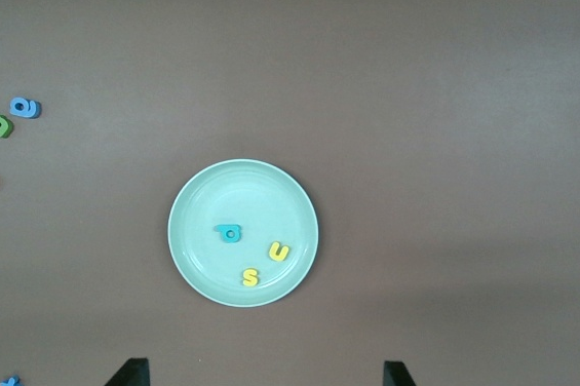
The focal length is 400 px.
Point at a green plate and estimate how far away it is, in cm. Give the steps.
Pixel: (196, 265)
Endpoints: (167, 233), (318, 233)
Size in the image = 318 - 167 = 151 px
Physical size ≈ 20.0 cm
Depth = focal length · physical size / size in the image = 400 · 20.0 / 151 = 53.0 cm
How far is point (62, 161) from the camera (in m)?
0.54
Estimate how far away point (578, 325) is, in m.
0.58
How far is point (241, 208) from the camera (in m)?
0.54
